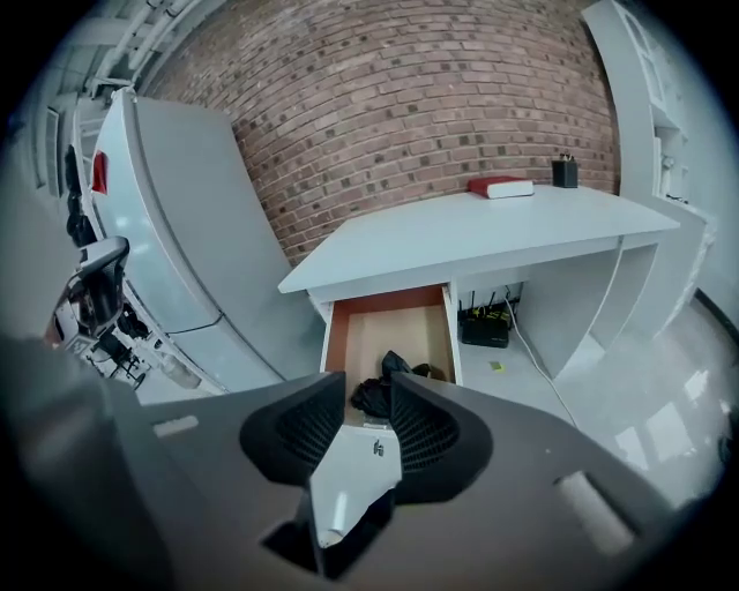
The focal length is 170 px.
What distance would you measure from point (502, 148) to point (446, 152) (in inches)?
10.96

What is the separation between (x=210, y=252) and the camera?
1.496ft

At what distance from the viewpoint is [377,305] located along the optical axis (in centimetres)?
48.7

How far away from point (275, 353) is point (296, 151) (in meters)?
0.91

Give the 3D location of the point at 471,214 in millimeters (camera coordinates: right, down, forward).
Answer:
(274, -194, 413)

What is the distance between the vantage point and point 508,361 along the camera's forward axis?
2.296ft

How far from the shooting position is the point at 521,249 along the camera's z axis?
0.790 ft

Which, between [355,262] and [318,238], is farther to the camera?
[318,238]

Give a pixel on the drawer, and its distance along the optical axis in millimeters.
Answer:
[388, 330], 472 millimeters

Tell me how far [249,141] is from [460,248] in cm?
106.8

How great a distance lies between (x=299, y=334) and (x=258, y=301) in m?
0.30

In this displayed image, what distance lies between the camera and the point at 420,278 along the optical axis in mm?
327

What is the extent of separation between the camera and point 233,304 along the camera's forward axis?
0.52m

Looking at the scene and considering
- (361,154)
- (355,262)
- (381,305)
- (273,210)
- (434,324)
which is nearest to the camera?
(355,262)

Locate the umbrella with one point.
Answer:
(393, 368)

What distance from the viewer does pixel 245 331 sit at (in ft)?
1.76

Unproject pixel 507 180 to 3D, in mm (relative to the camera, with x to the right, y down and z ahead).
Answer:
(478, -367, 458)

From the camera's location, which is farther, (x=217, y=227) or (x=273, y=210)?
(x=273, y=210)

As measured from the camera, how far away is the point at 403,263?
285 millimetres
